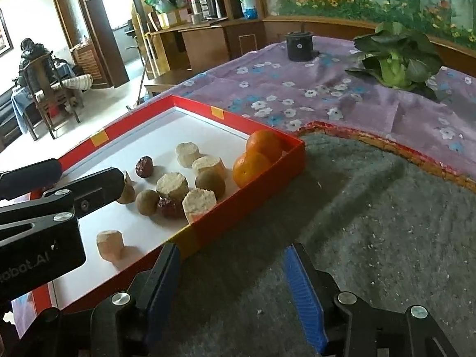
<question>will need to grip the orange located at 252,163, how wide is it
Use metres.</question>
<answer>0.032 m</answer>
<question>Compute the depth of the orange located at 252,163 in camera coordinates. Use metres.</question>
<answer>0.204 m</answer>
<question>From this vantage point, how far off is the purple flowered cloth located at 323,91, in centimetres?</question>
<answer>36.1 cm</answer>
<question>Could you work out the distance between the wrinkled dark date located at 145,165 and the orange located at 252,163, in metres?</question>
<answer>0.118 m</answer>
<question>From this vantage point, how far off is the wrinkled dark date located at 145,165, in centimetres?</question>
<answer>25.5 cm</answer>
